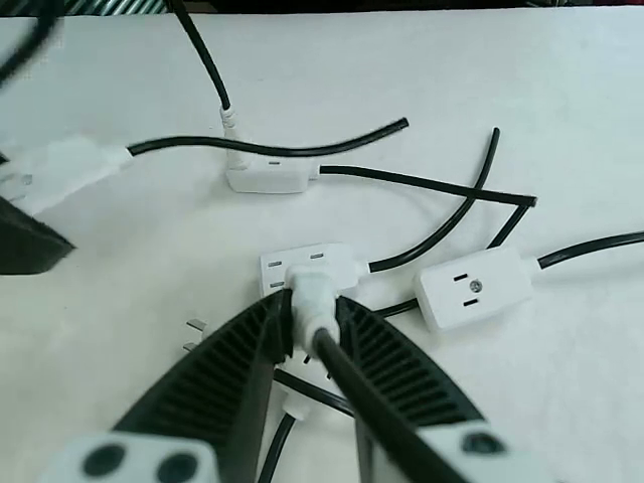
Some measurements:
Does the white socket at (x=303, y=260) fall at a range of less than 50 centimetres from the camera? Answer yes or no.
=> Yes
